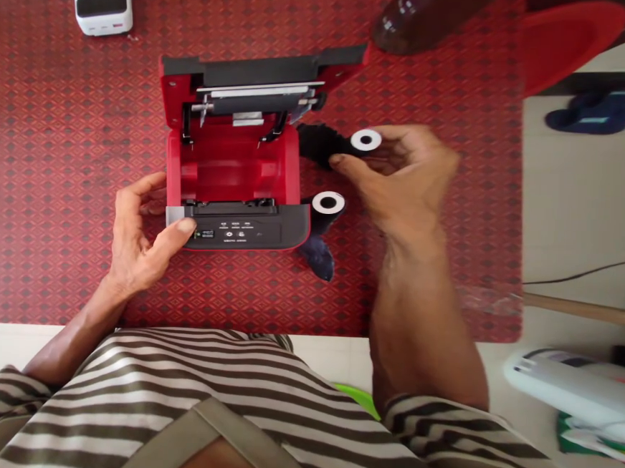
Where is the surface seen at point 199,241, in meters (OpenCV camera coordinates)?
(-0.082, 0.009, 0.188)

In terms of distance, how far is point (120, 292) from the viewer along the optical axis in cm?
17.0

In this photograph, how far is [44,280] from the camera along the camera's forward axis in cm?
17.9

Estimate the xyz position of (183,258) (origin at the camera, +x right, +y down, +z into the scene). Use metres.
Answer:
(-0.141, 0.042, 0.269)

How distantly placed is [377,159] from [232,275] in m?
0.249

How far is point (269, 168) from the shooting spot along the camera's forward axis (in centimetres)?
24.6

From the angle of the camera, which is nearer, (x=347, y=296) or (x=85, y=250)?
(x=85, y=250)

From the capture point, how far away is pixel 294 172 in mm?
243

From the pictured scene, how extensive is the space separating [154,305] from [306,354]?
1612 millimetres

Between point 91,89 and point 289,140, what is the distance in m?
0.281

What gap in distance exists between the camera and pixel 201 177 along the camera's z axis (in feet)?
0.827

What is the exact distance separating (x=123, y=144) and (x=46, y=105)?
133 millimetres

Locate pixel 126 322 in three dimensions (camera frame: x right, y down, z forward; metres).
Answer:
(-0.206, 0.156, 0.231)

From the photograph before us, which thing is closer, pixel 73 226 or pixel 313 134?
pixel 73 226

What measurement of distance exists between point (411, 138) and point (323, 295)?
0.239 metres

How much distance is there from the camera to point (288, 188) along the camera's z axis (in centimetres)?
24.0

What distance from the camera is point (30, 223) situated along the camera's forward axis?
6.67 inches

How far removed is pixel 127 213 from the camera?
163 mm

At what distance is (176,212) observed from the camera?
178 millimetres

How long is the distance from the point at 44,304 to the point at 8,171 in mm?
252
